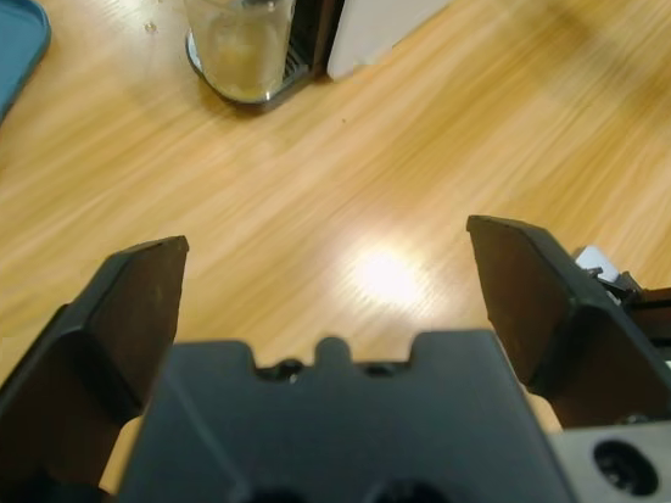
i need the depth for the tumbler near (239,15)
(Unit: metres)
0.214 metres from the camera.
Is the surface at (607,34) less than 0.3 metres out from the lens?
nope
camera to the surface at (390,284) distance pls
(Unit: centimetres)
It's 30.8 centimetres away.
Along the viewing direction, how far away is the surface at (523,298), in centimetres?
9.4 centimetres, roughly.
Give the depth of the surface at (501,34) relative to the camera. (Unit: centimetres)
40.3 centimetres.
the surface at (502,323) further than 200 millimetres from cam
nope
